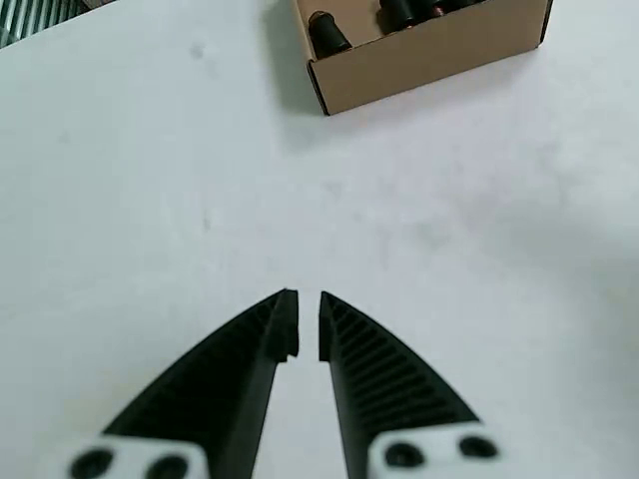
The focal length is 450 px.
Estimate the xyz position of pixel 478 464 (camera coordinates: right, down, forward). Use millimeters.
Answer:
(25, 35, 71)

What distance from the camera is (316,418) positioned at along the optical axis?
22.3 centimetres

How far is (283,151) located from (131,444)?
243 millimetres

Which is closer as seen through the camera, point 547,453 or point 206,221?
point 547,453

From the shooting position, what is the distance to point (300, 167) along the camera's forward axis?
290mm

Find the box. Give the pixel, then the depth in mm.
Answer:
(429, 62), 285 mm

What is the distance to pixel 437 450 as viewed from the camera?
0.073 m

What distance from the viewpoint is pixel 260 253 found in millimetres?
270

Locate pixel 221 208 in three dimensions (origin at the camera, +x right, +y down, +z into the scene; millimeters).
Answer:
(-64, -20, 291)

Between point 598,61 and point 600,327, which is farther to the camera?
point 598,61

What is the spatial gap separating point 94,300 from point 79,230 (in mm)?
58

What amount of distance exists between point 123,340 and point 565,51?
32.1 centimetres

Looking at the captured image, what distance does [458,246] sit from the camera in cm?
24.3

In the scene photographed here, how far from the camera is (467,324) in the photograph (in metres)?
0.225

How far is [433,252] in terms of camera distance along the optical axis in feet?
0.803

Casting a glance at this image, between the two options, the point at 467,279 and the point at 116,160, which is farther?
the point at 116,160

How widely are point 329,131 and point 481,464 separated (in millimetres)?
250

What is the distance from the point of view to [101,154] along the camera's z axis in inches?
13.34
